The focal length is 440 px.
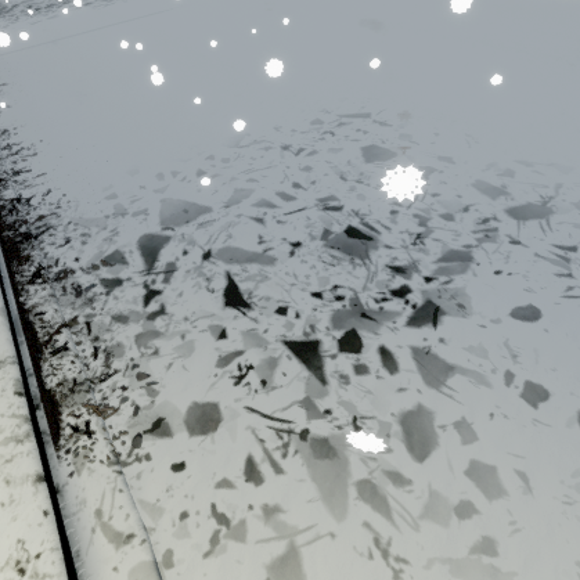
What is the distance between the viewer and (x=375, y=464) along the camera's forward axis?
9.65ft

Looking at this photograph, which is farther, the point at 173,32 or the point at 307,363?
the point at 173,32

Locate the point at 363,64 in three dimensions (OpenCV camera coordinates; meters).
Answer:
(1.27, -4.01, 7.77)

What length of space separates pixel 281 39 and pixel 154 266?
724cm

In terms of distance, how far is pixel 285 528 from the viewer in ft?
8.82

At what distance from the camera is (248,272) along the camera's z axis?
418 cm

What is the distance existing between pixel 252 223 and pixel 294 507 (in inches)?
110

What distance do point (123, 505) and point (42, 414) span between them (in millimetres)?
973

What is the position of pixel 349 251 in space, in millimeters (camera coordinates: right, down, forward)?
(542, -384, 4324)

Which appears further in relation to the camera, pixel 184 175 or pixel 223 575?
pixel 184 175

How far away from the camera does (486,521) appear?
8.97ft

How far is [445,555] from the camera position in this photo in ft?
8.56

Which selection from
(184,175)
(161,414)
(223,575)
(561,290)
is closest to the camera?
(223,575)

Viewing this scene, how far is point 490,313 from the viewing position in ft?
12.3

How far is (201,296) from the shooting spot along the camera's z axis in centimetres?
396

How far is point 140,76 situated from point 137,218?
196 inches

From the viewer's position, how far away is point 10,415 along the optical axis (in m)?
2.85

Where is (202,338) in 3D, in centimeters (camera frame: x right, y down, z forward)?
(-74, 39, 365)

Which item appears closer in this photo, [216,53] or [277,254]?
[277,254]

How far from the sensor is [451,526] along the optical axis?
8.86ft

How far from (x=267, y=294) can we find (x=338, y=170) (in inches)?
84.5

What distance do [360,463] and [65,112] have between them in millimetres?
7456

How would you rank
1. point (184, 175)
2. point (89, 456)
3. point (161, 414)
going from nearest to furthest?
1. point (89, 456)
2. point (161, 414)
3. point (184, 175)
